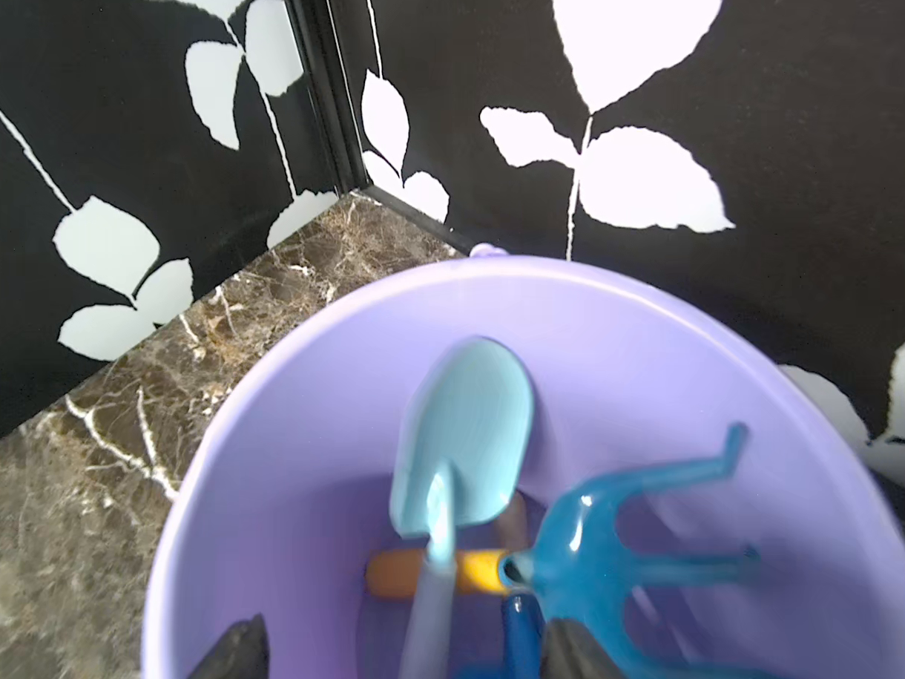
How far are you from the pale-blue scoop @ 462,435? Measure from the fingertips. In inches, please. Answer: 6
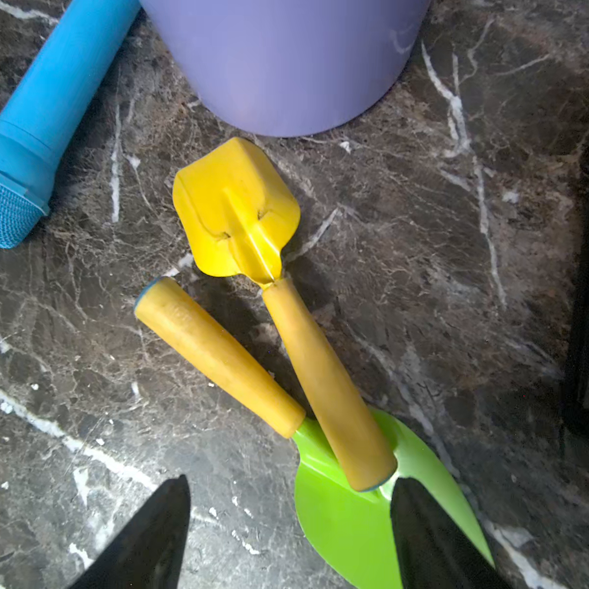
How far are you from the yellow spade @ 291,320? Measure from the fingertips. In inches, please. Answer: 3
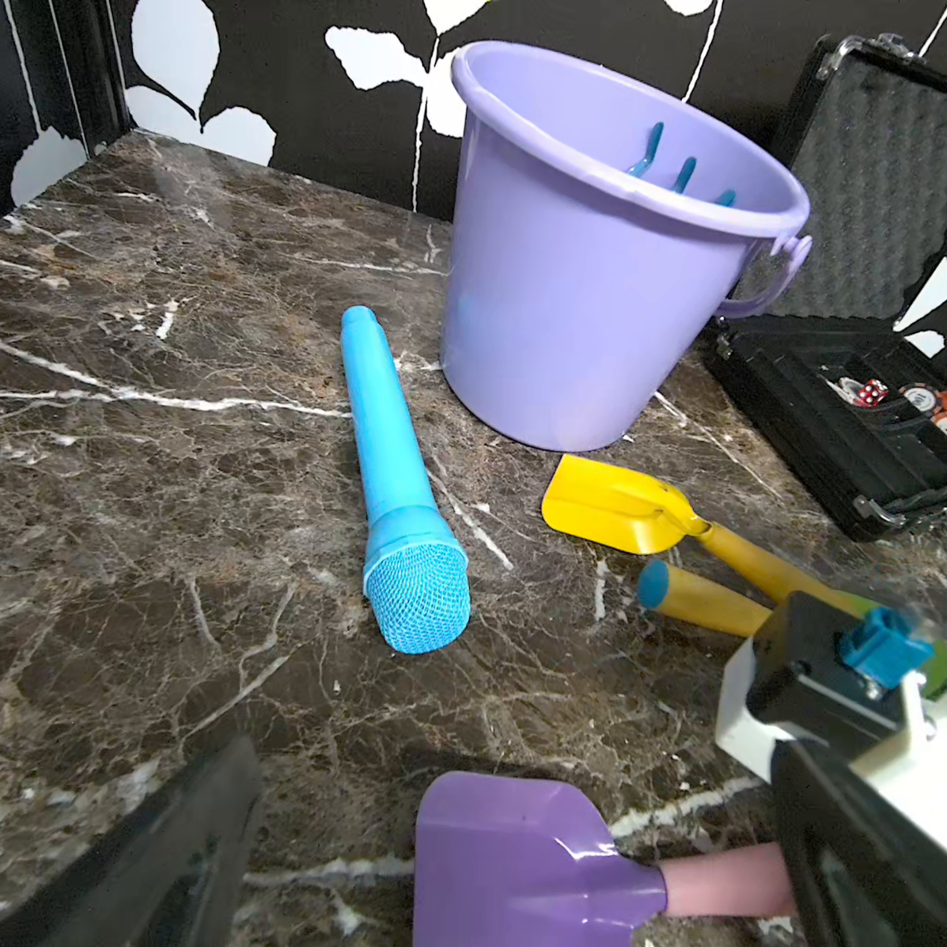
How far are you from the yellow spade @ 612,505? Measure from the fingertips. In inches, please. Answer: 9
